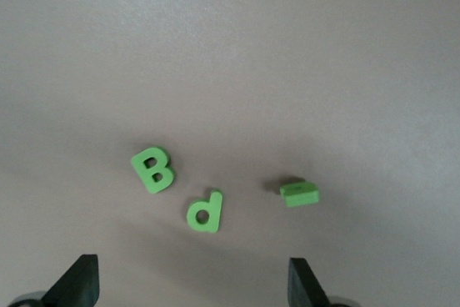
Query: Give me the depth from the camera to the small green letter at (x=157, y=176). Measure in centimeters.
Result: It's roughly 24.2 centimeters from the lens.
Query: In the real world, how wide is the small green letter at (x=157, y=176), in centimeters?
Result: About 2.4 centimeters, judging by the image.
